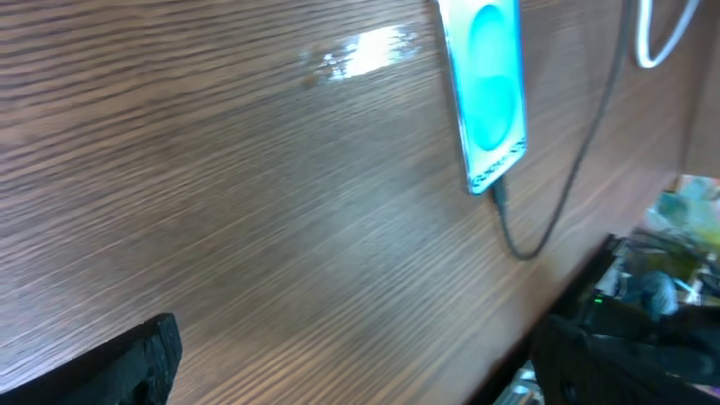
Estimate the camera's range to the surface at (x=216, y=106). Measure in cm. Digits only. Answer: 14.0
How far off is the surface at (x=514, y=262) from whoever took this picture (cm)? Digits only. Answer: 35.1
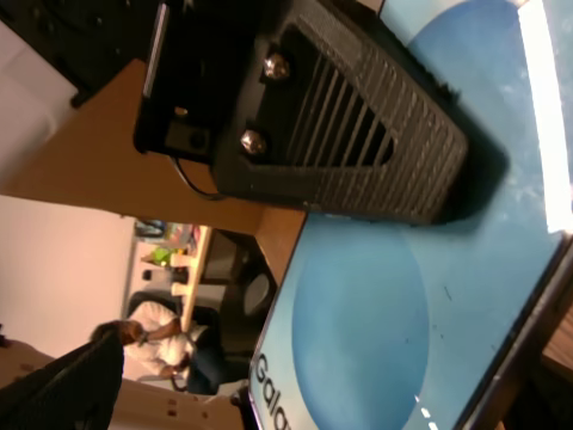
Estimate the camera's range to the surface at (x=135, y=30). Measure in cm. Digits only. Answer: 16.3
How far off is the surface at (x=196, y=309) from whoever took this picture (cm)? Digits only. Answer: 256.3
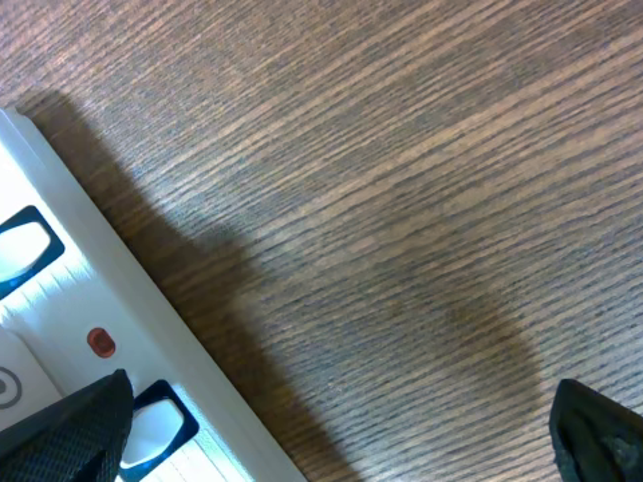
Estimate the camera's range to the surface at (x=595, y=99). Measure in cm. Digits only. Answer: 9.2
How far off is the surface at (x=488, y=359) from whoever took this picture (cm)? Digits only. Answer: 10.3
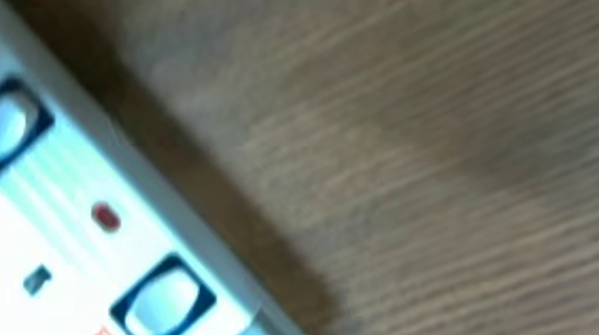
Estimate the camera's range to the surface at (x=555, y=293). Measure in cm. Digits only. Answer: 16.4
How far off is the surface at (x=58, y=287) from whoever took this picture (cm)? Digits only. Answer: 15.5
